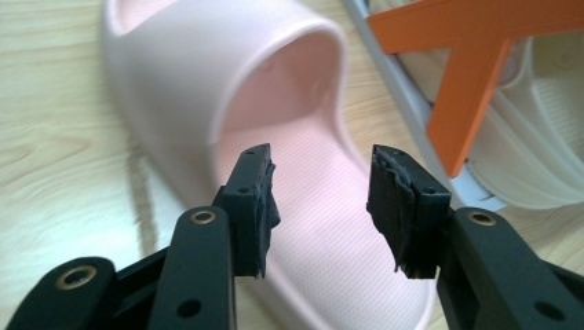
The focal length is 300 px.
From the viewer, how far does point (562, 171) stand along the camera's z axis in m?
0.174

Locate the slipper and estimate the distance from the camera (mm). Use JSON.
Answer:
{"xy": [207, 90], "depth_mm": 113}

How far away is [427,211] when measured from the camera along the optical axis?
0.077m

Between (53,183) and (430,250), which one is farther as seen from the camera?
(53,183)

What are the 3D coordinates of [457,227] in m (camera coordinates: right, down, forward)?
(0.039, 0.015, 0.070)

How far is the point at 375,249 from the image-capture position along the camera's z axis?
0.180 meters

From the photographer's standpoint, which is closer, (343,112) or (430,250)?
(430,250)

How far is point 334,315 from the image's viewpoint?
160 millimetres

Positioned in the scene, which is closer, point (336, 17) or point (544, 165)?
point (544, 165)

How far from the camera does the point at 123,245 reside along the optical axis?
0.475ft

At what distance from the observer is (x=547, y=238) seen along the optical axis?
8.87 inches

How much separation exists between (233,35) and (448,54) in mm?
153

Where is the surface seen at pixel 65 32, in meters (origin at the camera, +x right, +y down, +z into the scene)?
(-0.136, -0.080, 0.178)

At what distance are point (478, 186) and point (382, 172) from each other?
0.153 metres

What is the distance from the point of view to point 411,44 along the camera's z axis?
8.21 inches

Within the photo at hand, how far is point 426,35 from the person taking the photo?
0.643 feet

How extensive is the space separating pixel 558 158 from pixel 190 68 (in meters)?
0.205

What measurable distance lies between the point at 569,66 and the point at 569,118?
3.8cm
